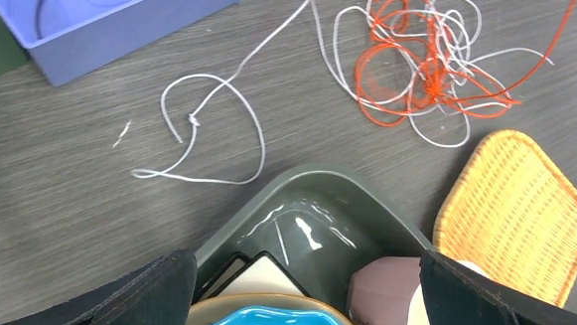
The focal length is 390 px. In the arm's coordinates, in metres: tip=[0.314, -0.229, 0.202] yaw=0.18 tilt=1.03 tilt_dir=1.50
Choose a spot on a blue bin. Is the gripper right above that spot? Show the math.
Blue bin: at (90, 27)
Going straight down, the gripper lands at: (227, 253)
Error right in the image: about -0.094 m
Error up in the image: about 0.134 m
Image right, in the arm's axes = (cos(yaw), sin(yaw)) = (cos(0.18), sin(0.18)) = (0.984, 0.179)
Image up, in the arm's axes = (-sin(yaw), cos(yaw)) = (-0.179, 0.984)
Move = error right * image right + error up * image up = -0.094 * (0.984, 0.179) + 0.134 * (-0.179, 0.984) = (-0.116, 0.115) m
New position = tip + move = (0.314, -0.229) + (-0.116, 0.115) = (0.198, -0.114) m
Length of the move = sqrt((-0.116)^2 + 0.115^2) = 0.163 m
Lined up (within 0.02 m)? 0.163 >= 0.02, so no
